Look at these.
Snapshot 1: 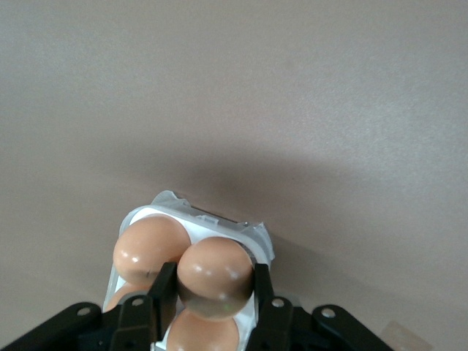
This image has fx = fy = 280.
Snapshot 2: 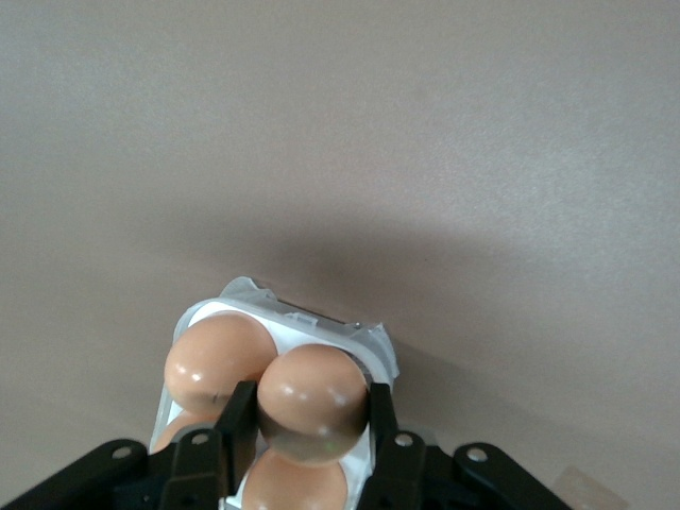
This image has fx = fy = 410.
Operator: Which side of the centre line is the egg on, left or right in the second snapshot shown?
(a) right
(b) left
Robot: b
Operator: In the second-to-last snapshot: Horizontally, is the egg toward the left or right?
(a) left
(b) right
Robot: a
